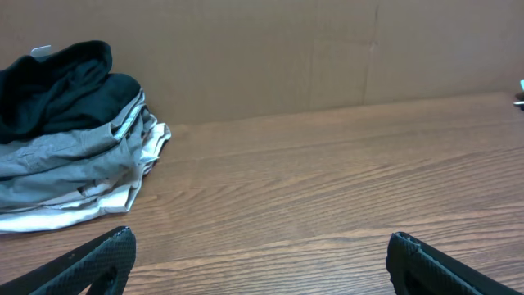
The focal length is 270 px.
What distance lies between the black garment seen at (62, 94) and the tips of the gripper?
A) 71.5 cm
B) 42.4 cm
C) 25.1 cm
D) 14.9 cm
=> B
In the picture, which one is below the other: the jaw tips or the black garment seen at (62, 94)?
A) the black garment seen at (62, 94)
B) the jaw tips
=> B
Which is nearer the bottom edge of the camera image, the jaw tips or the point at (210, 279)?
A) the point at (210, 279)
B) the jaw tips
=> A
